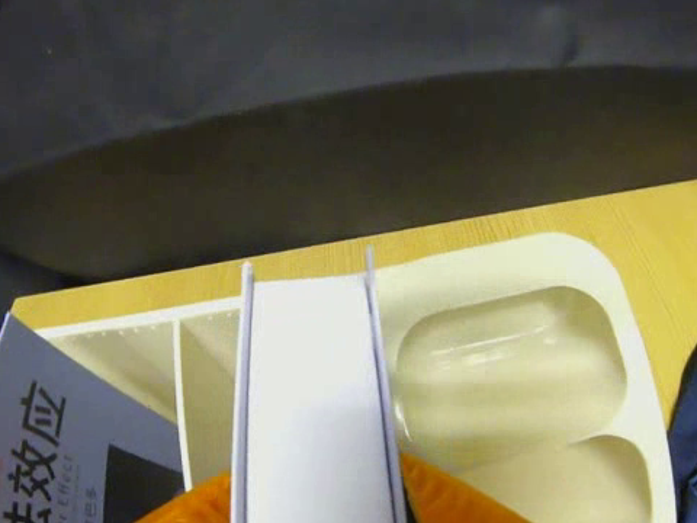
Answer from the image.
Let me know how far beyond the white book at (312,401) pixel (317,39) sits along the viewing direction.
(1) 246 millimeters
(2) 162 millimeters
Answer:
2
What depth does the camera see pixel (443,516) at?
(1) 68 millimeters
(2) 97 millimeters
Answer:
2
Any idea how far pixel (369,515) is from the grey-covered book at (44,458)?
(1) 108 millimeters
(2) 202 millimeters
Answer:
1
does pixel (13,510) sit further than 200 millimeters away from the lens
(1) Yes
(2) No
Answer:
2
Nearer to camera: the grey-covered book at (44,458), or the white bookshelf at (552,314)?
(1) the white bookshelf
(2) the grey-covered book
Answer:
2
How far apart, point to point, are the white book at (312,401) and pixel (61,183)?
(1) 764 millimeters
(2) 363 millimeters
(3) 3389 millimeters
(4) 1609 millimeters
Answer:
2
What's the depth of pixel (127,352) in this frame?
(1) 121 millimeters
(2) 330 millimeters
(3) 546 millimeters
(4) 200 millimeters
Answer:
4
